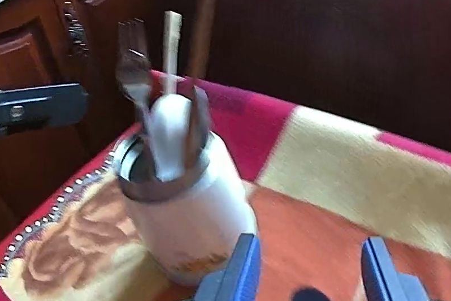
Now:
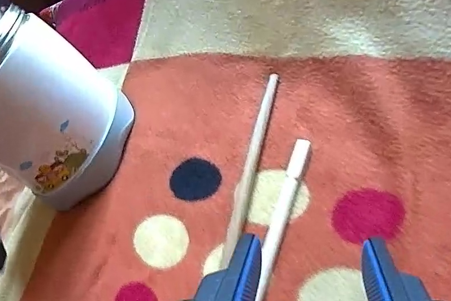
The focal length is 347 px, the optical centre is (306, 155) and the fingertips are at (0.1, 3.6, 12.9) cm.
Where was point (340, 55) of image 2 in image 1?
[422, 248]
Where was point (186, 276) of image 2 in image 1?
out of view
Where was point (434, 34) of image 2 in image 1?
out of view
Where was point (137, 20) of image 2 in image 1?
[268, 151]
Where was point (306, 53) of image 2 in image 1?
[400, 239]
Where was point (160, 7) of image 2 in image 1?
[295, 154]
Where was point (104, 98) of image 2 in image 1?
[248, 218]
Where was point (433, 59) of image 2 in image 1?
out of view
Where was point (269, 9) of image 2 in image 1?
[384, 198]
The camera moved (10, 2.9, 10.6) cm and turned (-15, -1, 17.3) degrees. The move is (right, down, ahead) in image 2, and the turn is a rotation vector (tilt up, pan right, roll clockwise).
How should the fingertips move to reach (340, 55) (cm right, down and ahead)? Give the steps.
Same point in image 1: (422, 248)
Lens distortion: too large to triangulate
Estimated depth ≈ 19.2 cm
Right of the camera ≈ 1.9 cm
Down from the camera ≈ -5.7 cm
Offset = (right, down, depth) - fingertips = (1.9, -5.7, 19.2) - (0.1, 3.6, 12.9) = (1.8, -9.3, 6.3) cm
Between the fingers? no
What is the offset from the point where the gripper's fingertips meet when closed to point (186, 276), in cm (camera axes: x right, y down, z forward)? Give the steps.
Same point in image 1: out of view, so can't triangulate
Estimated depth ≈ 16.4 cm
Right of the camera ≈ -6.2 cm
Down from the camera ≈ 6.2 cm
Offset = (right, down, depth) - fingertips = (-6.2, 6.2, 16.4) - (0.1, 3.6, 12.9) = (-6.3, 2.6, 3.5) cm
Between the fingers? no
